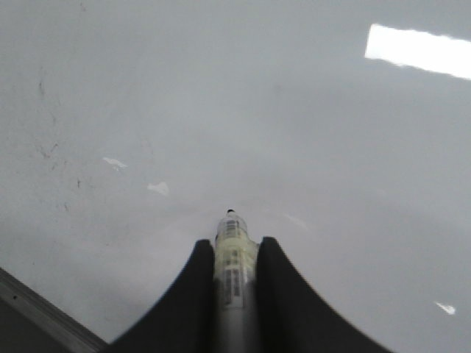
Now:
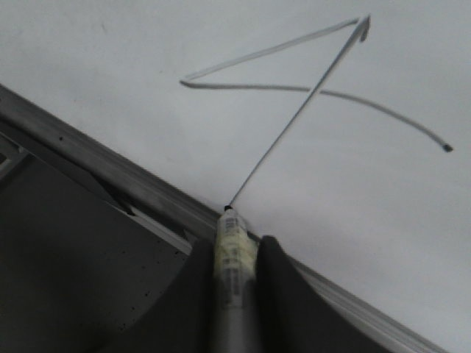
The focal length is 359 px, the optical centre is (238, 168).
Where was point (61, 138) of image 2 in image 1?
[15, 297]
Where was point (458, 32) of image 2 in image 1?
[316, 233]
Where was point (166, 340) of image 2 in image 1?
on the gripper
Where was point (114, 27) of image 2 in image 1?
[75, 208]
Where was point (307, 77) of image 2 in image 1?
hidden
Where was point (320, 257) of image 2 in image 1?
out of view
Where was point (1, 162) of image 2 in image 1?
out of view
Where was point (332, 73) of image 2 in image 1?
hidden
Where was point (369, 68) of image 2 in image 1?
hidden
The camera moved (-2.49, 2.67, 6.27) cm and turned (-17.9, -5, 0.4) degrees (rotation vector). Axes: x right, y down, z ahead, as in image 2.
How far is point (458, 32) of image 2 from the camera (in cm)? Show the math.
Same point in image 1: (316, 233)
Lens distortion: small
Without the rotation = (316, 233) rotated by (17.9, 5, -0.4) degrees = (349, 119)
Shift in x = 349 - 458 = -109 px
Pixels from centre = 349 - 238 = 111 px
Depth = (focal length * move right - pixels from centre * move ahead) / shift = (359 * (-2.49) - 111 * 6.27) / (-109) = (-893.91 - 695.97) / (-109) = -1589.88 / (-109) = 14.6 cm
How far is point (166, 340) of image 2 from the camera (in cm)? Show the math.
Same point in image 1: it moves with the camera, so can't triangulate
Depth ≈ 6.4 cm
